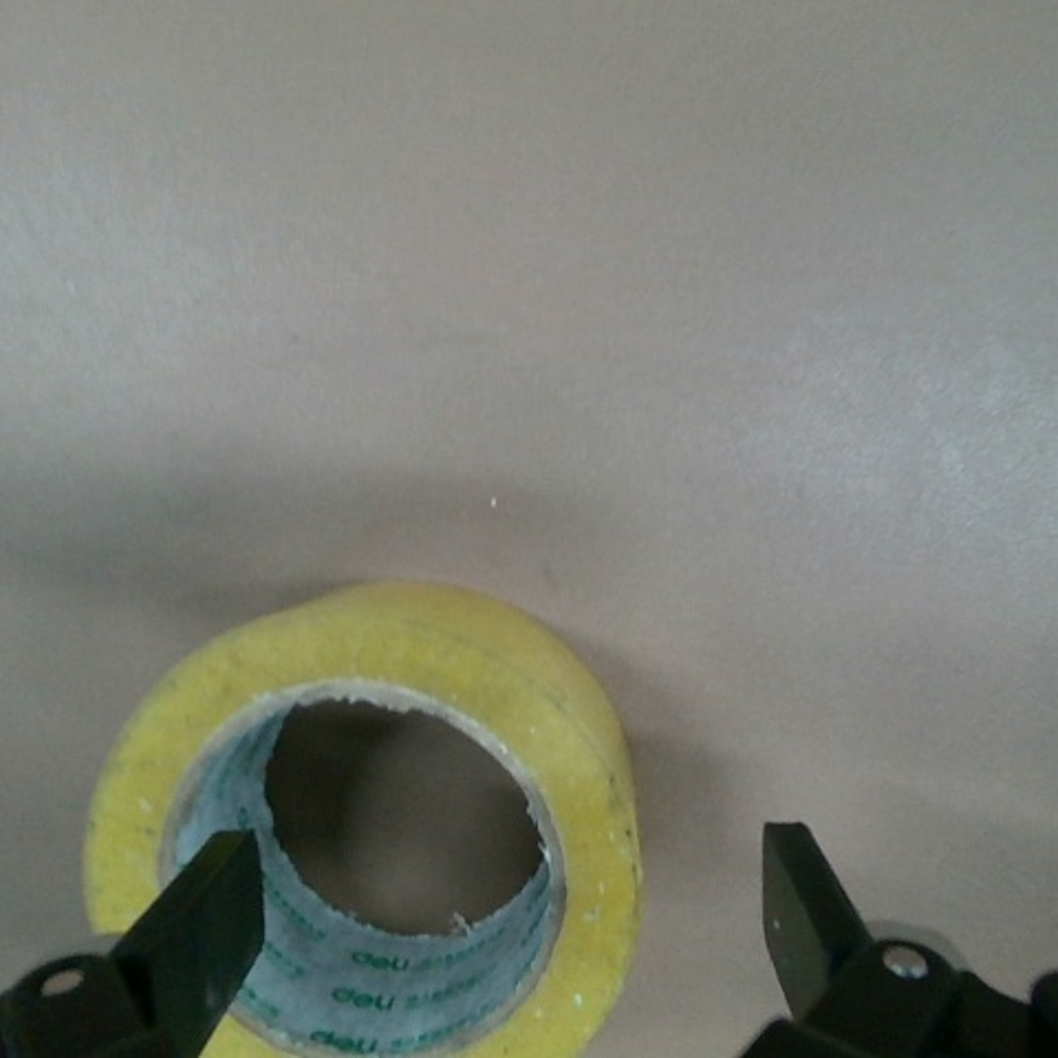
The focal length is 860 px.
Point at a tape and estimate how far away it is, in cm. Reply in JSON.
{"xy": [527, 981], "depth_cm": 17.2}
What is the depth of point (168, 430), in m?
0.210
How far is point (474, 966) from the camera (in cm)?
19.5
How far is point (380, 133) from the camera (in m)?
0.204
